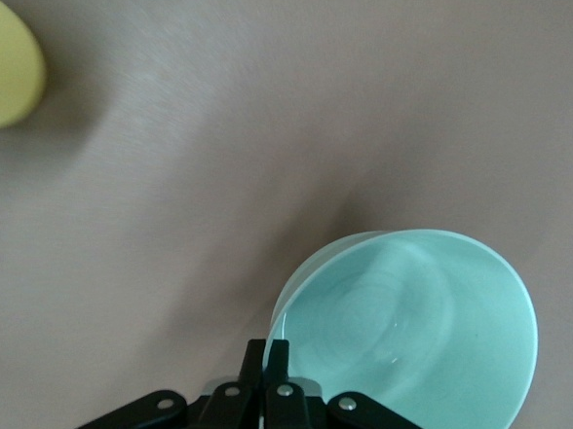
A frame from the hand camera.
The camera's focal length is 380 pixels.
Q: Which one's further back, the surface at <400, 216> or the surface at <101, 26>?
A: surface at <400, 216>
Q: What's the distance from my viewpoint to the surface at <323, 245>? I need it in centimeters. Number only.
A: 21.0
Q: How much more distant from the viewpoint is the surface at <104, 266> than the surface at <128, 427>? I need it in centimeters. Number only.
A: 9.7
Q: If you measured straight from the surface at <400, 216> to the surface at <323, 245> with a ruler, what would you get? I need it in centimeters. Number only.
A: 4.7
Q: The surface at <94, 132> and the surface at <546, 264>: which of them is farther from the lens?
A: surface at <546, 264>
